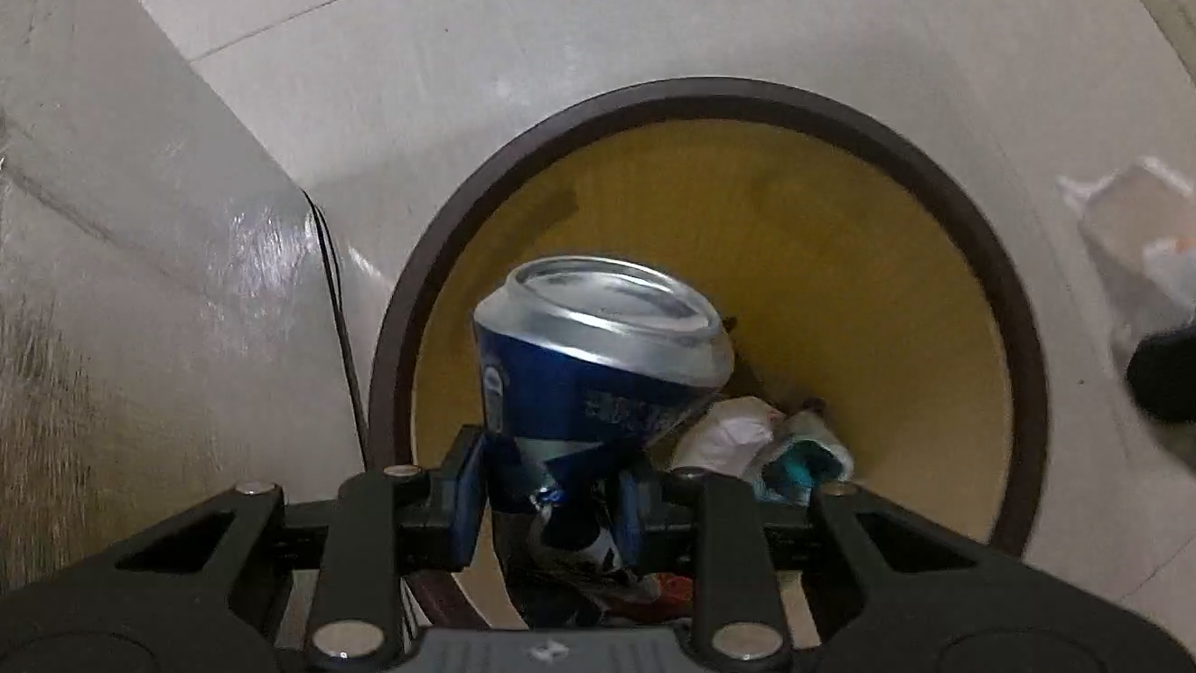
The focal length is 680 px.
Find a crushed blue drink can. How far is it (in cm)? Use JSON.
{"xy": [596, 354], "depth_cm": 11.8}
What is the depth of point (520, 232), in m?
0.286
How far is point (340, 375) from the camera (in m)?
0.466
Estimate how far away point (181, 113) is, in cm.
30.8
